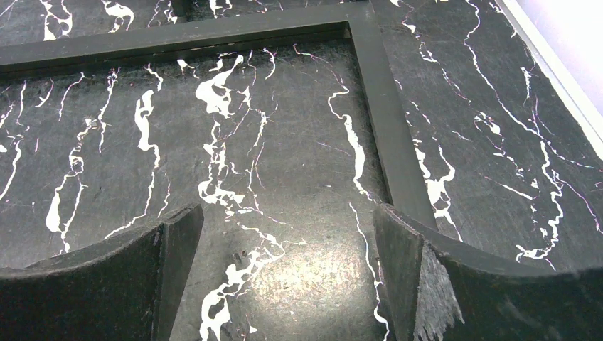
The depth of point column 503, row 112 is 20.6 centimeters.
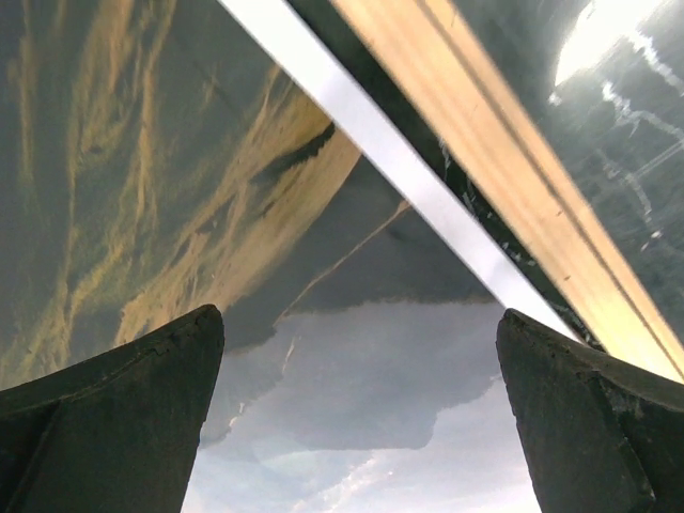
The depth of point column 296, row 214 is 15.7 centimeters.
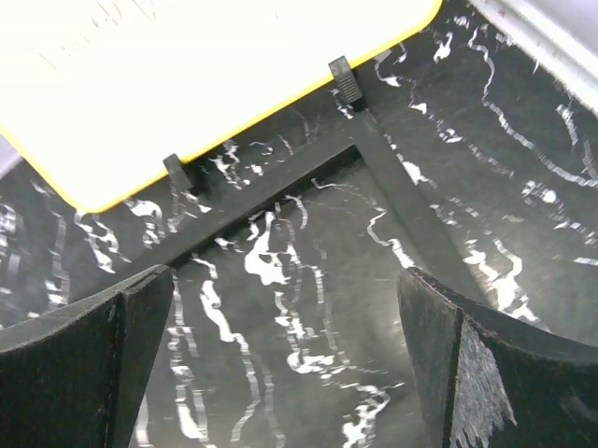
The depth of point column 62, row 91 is 31.2 centimeters.
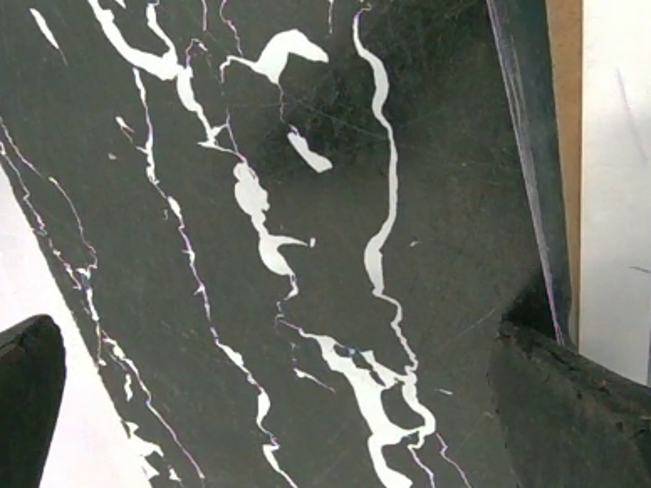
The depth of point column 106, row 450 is 24.6 centimeters.
